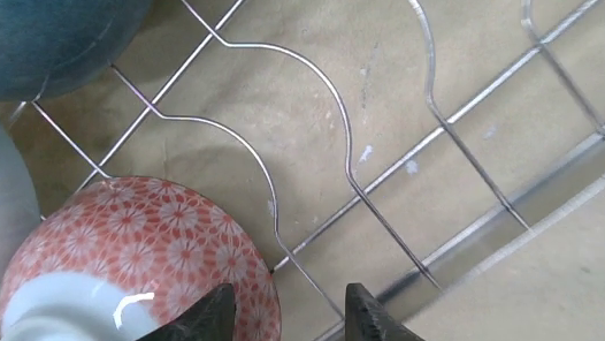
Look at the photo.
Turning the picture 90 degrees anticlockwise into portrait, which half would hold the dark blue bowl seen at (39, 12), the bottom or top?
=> bottom
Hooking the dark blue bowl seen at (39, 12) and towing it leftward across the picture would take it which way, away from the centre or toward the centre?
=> away from the centre
